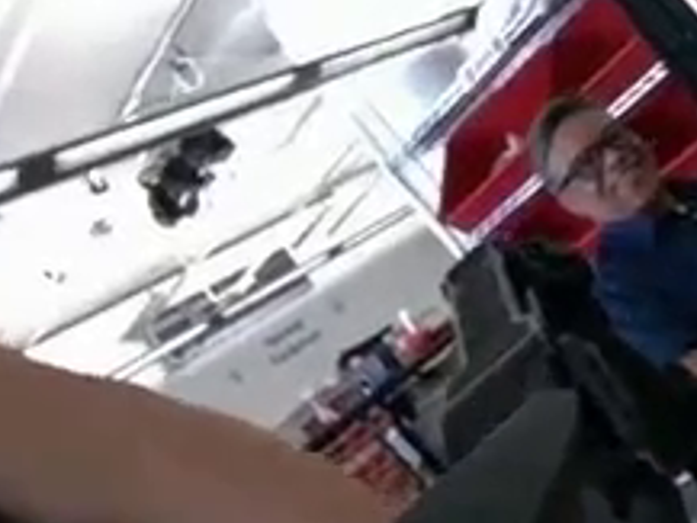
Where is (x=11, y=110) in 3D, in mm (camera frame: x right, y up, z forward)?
(-1117, 518, 3920)

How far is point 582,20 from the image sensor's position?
9.766 ft

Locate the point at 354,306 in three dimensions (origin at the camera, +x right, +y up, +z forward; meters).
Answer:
(0.046, -0.191, 4.530)

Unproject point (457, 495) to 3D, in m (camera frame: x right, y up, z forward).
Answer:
(0.008, -0.018, 0.079)

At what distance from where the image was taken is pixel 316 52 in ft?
13.39

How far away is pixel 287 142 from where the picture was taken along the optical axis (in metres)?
4.38

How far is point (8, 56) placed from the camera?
3.75m

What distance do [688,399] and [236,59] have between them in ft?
11.52

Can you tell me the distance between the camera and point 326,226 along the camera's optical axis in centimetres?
455.6

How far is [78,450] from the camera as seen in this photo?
1.834 ft

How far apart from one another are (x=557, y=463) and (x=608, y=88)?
9.152 ft

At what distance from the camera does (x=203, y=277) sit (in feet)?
15.51

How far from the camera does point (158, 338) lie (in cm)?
478.0

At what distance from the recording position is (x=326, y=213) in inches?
179.09
